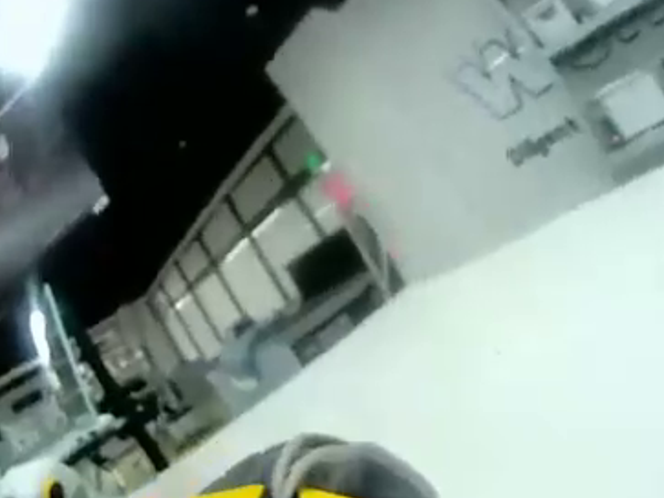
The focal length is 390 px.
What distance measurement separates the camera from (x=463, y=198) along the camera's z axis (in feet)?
8.356

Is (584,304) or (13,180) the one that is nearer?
(584,304)

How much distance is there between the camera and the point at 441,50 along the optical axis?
7.578ft

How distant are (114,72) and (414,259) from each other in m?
2.451

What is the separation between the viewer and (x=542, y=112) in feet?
6.796

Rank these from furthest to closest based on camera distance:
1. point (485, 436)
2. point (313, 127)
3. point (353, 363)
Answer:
point (313, 127) → point (353, 363) → point (485, 436)

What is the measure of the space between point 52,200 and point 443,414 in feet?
2.114

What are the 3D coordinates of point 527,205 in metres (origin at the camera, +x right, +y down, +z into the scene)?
(1.284, -0.319, 2.310)

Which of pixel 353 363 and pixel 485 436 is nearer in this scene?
pixel 485 436

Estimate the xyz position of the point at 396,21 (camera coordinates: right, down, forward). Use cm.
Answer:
(50.8, -162.8, 240.1)

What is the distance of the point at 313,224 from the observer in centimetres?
406.9

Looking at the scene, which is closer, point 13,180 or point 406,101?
point 13,180

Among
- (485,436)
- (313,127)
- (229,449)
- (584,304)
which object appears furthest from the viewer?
(313,127)

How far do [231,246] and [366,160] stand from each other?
2.686 meters

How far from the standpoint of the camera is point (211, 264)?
17.241ft

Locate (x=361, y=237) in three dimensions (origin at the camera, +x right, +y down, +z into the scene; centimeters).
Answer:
(21.3, -8.8, 281.7)

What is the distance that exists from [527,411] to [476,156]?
8.032ft

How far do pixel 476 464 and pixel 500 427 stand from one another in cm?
3.8

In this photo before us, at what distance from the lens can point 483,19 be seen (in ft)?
6.783

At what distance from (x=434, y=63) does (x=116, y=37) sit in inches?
78.66

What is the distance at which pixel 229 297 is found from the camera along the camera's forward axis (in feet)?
17.263

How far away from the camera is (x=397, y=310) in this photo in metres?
0.871

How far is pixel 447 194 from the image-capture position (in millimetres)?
2598
